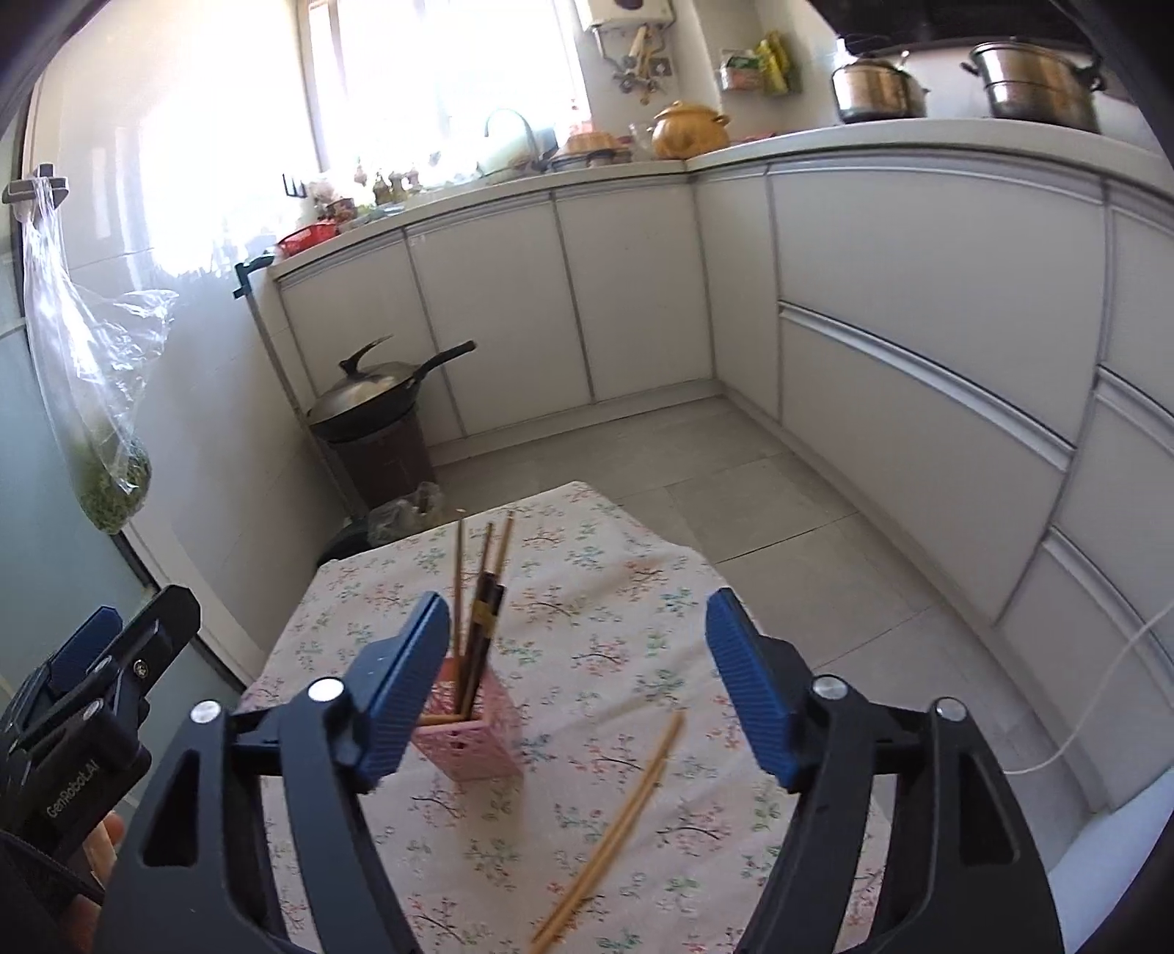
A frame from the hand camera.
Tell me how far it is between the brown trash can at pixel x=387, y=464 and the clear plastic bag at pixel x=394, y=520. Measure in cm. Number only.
19.8

